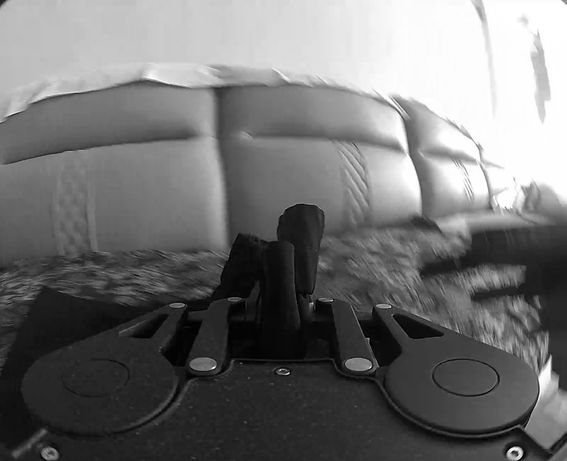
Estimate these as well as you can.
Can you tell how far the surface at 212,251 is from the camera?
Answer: 51.4 cm
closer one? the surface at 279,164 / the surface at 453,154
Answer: the surface at 279,164
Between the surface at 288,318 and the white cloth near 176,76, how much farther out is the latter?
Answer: 42.8 cm
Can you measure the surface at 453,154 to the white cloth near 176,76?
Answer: 106.3 cm
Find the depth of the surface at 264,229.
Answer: 57.1 cm
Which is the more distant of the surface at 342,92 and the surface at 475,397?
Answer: the surface at 342,92
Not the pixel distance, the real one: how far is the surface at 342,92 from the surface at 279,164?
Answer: 32.6 cm
